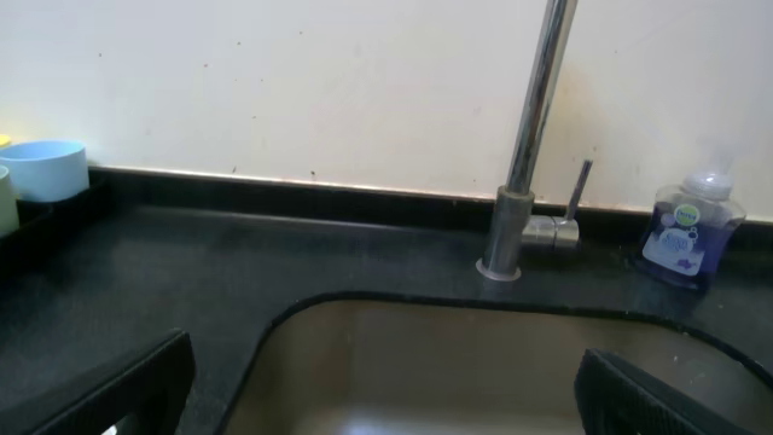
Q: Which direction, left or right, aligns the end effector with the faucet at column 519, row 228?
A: right
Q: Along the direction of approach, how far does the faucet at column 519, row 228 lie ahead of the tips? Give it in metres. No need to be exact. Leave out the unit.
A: 0.27
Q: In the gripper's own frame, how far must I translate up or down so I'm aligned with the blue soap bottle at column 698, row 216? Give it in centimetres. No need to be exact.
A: down by 11
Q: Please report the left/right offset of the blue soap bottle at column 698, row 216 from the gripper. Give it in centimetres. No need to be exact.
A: right by 31
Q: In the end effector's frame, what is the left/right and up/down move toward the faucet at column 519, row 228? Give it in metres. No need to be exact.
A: right by 0.13 / down by 0.11
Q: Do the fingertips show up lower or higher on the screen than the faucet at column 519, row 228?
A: Lower
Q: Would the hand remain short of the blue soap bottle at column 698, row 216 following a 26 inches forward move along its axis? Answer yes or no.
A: No
